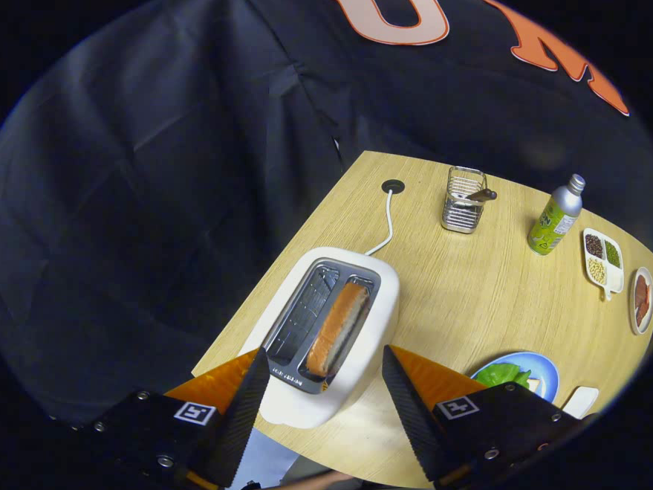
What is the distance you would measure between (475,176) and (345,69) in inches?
23.07

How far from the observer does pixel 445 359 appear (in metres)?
0.30

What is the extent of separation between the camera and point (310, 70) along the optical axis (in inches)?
24.80

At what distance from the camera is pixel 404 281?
40.3 centimetres

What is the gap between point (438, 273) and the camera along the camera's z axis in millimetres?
394

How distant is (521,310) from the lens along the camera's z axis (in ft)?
0.98

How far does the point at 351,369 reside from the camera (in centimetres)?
18.6

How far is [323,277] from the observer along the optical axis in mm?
264

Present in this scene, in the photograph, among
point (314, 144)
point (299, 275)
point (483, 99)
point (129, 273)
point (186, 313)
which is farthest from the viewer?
point (314, 144)

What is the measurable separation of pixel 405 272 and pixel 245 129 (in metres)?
0.75

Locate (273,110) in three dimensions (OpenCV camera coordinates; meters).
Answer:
(-0.185, -0.543, 0.720)

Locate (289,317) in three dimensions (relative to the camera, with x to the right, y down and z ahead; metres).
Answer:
(-0.039, 0.087, 0.245)

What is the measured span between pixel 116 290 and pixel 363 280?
72.2cm

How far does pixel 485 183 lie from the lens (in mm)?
381

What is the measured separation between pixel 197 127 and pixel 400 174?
2.061 feet

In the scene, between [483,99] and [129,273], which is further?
[129,273]

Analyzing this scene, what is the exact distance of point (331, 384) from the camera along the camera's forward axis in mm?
181

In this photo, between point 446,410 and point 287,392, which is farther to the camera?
point 287,392

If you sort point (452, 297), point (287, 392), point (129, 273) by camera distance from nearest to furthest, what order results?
1. point (287, 392)
2. point (452, 297)
3. point (129, 273)

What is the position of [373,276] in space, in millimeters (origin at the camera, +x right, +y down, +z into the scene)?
(48, 37, 243)

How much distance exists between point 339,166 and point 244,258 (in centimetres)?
58.1

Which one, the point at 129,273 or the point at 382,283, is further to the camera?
the point at 129,273

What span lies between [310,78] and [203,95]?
14.62 inches
